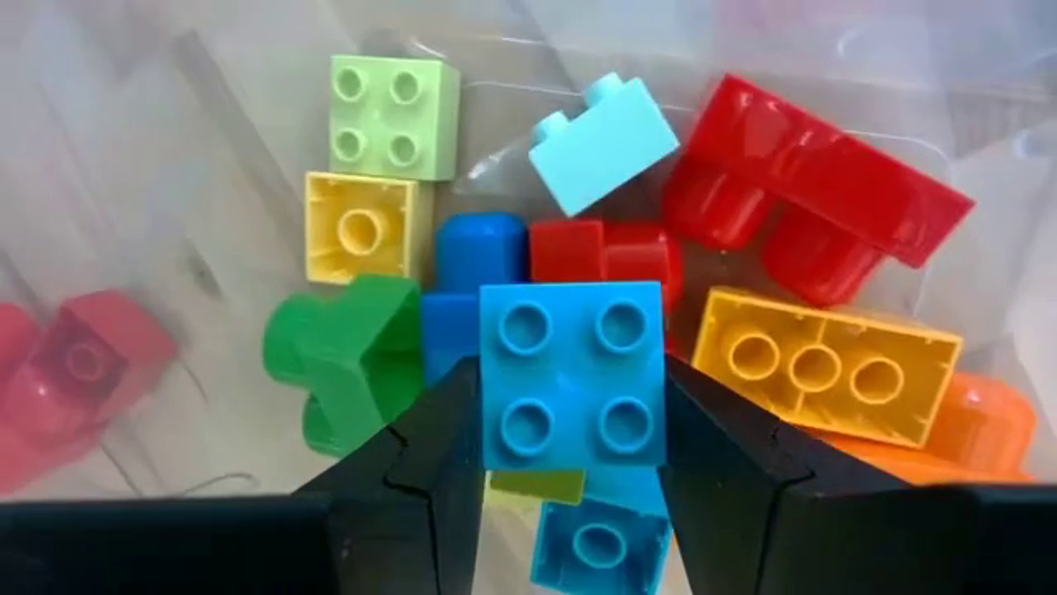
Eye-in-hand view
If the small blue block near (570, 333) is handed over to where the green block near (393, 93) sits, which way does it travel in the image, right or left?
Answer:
left
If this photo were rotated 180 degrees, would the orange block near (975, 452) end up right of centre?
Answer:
no
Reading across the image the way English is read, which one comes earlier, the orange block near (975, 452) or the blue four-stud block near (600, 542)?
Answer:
the blue four-stud block
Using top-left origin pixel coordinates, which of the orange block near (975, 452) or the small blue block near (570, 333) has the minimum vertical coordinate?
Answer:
the small blue block
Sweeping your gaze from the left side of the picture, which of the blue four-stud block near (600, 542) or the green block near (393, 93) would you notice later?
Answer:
the blue four-stud block
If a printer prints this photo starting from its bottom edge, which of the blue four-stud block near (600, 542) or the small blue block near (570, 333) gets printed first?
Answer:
the blue four-stud block
